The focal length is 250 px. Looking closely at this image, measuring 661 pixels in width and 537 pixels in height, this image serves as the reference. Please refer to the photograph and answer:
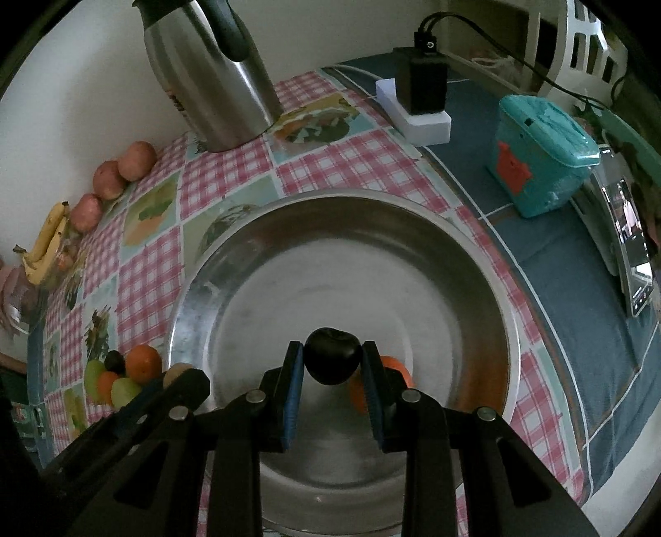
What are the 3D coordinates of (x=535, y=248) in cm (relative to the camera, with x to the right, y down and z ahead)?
(17.0, -3.0, 15.7)

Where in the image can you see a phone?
(632, 248)

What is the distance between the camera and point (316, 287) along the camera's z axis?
0.183 m

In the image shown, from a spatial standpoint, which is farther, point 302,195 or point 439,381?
point 302,195

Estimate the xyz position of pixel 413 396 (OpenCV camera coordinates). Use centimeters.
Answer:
(2.9, 3.8, 7.7)

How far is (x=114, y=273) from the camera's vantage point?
25.2 centimetres

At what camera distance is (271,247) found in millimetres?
191

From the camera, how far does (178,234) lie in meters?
0.240

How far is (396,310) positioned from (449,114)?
24.8cm

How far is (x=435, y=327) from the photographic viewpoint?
153mm

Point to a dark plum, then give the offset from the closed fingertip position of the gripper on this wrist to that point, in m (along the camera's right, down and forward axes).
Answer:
(331,359), offset (0.000, -0.002, -0.017)

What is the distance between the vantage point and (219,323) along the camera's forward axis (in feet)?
0.607

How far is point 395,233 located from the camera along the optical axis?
16.8 cm

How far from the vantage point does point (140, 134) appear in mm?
304

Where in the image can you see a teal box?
(541, 157)

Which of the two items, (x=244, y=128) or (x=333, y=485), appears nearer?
(x=333, y=485)

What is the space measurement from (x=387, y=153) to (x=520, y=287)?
0.553 feet

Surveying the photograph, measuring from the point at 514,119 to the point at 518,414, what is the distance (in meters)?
0.207

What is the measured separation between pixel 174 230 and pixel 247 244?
0.430 ft

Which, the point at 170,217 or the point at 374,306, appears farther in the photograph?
the point at 170,217
